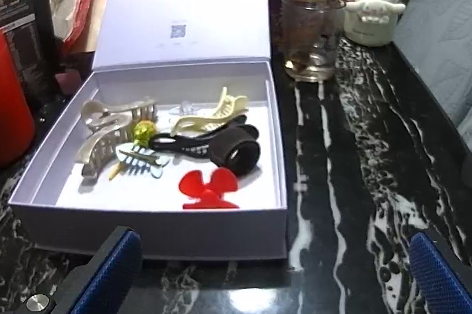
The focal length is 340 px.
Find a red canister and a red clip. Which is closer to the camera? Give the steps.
Red canister: at (3, 117), depth ≈ 29.2 cm
Red clip: at (223, 182), depth ≈ 26.5 cm
Compare the depths: 26.5 < 29.2
Closer: red clip
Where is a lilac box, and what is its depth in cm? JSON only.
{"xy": [183, 30], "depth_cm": 39.2}
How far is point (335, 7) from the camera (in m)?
0.452
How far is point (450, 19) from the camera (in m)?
0.695
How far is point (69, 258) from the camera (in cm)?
23.2
